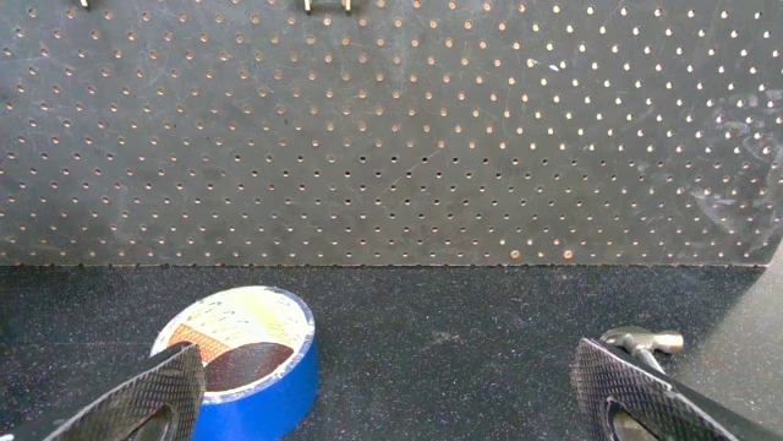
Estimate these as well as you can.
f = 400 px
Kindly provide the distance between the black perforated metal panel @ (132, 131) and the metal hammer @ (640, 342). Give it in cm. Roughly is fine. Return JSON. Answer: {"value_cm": 42}
